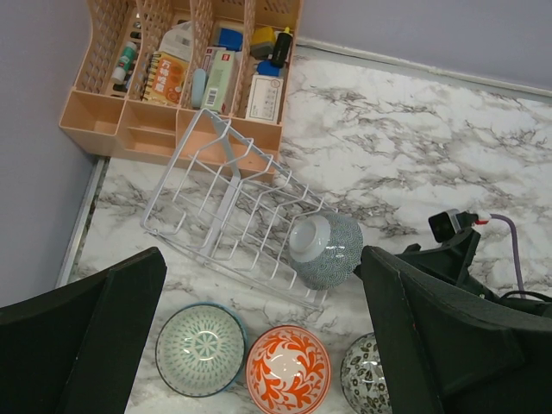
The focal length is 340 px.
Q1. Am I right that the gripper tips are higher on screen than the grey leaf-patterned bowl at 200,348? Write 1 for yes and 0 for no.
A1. 1

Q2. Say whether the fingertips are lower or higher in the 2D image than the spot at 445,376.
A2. Higher

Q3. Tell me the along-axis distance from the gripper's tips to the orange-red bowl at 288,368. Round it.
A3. About 6 centimeters

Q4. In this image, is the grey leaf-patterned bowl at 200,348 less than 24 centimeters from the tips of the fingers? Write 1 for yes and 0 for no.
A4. 0

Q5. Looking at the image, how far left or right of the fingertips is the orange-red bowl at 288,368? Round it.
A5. 2 centimeters to the right

